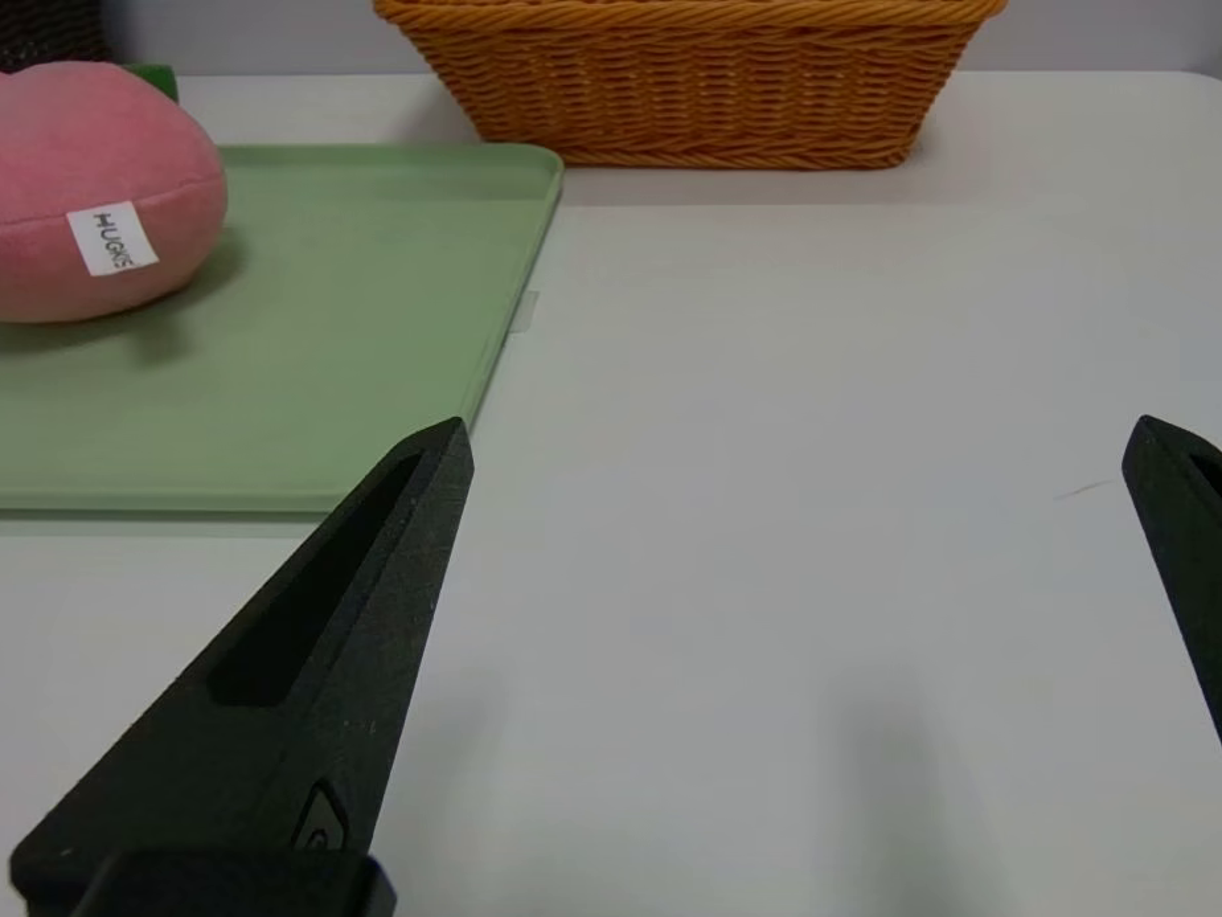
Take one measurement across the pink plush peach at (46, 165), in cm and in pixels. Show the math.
Actual span ≈ 9.4 cm
Edges: (46, 65), (46, 322)
Span in the image = 322 - 65 = 257 px
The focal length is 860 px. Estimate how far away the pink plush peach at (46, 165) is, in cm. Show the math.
Depth = focal length × actual span / span in the image = 860 × 9.4 / 257 = 31.5 cm
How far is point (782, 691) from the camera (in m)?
0.216
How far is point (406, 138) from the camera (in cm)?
49.3
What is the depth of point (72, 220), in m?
0.292
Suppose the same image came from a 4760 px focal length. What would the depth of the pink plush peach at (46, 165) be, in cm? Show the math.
Depth = focal length × actual span / span in the image = 4760 × 9.4 / 257 = 174.1 cm
